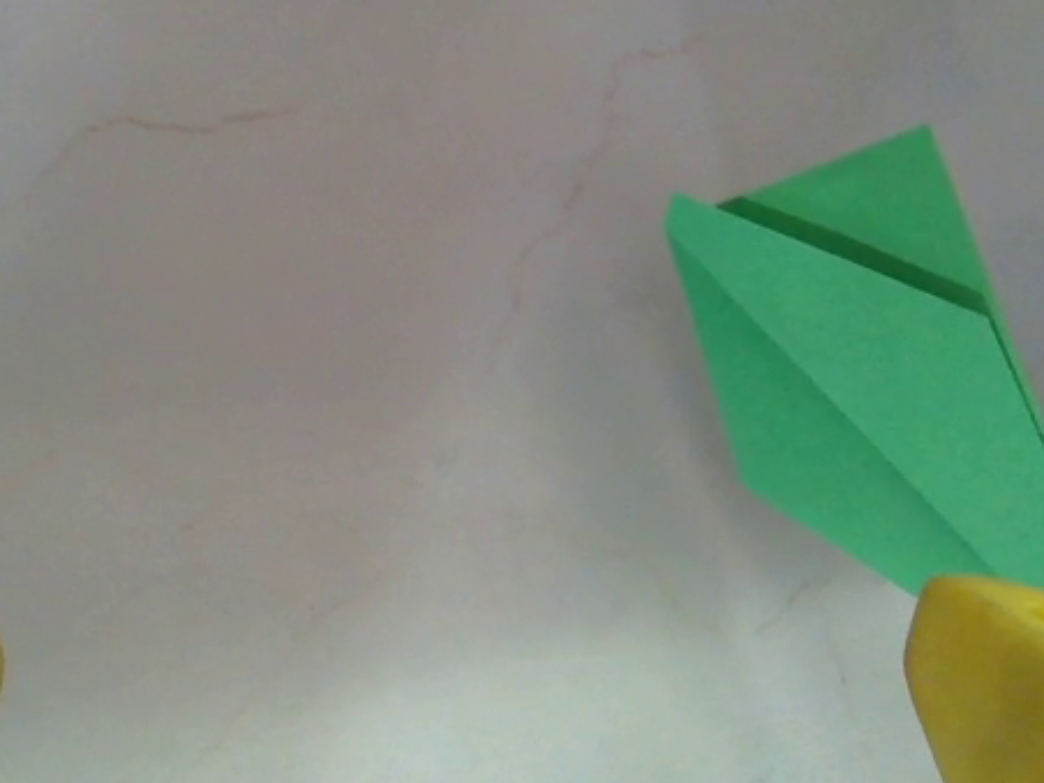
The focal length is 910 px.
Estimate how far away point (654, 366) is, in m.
0.357
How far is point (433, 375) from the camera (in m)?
0.311
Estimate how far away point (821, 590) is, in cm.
35.1
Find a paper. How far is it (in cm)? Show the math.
Location: (883, 416)
Edges: (734, 452), (1014, 359)
Apparent size = √((1014 − 734)² + (452 − 359)²) = 295 px
Physical size ≈ 9.5 cm
Distance from the camera = focal length × physical size / apparent size = 910 × 9.5 / 295 = 29.3 cm
